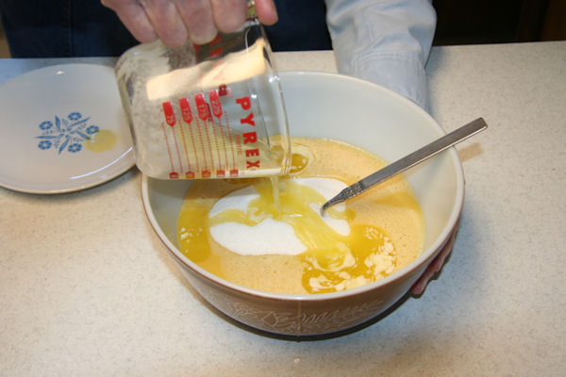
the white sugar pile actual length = 120 millimetres
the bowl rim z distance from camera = 513 millimetres
